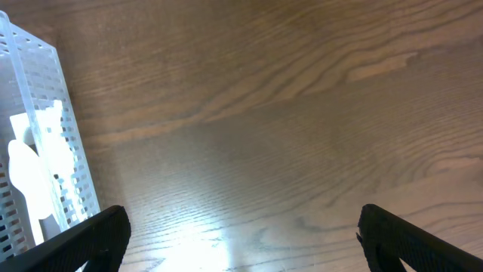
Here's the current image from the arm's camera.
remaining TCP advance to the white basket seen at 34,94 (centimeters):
19.9
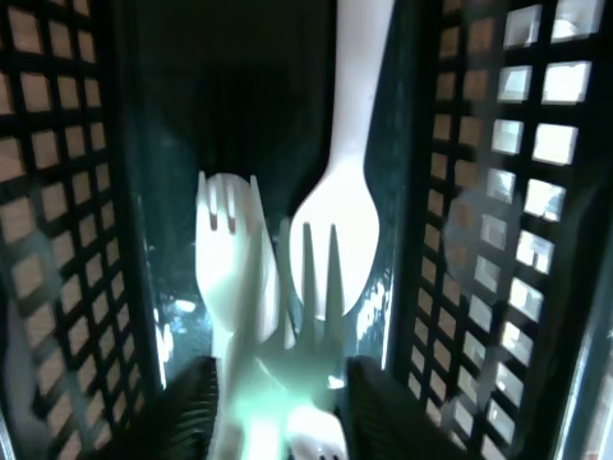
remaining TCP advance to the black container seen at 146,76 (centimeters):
7.5
